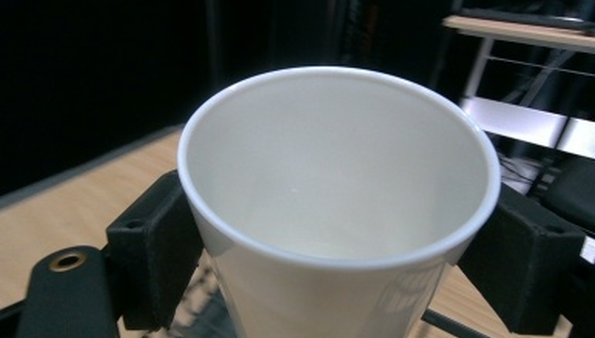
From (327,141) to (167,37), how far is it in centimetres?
127.5

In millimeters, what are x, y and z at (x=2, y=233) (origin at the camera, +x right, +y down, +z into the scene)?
(-324, 71, 357)

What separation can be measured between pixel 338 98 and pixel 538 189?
993mm

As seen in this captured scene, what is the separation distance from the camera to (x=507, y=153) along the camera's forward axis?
1.851 metres

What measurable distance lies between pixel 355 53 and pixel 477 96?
640 millimetres

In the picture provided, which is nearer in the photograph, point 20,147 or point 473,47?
point 20,147

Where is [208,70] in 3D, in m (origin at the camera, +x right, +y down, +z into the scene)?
(-0.365, -0.405, 1.369)

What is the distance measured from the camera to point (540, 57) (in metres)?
1.518

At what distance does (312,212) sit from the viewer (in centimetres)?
12.6

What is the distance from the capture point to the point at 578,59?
1.468 metres

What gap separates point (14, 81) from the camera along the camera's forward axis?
825mm

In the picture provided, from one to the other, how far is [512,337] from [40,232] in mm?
490

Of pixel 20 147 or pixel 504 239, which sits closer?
pixel 504 239

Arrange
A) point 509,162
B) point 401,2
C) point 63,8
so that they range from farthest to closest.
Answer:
1. point 509,162
2. point 401,2
3. point 63,8

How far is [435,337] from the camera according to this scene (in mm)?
296

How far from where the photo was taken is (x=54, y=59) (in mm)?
893

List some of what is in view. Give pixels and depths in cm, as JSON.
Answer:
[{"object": "white paper cup", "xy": [341, 216], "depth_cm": 12.5}]

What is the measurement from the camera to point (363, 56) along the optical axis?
1776 millimetres
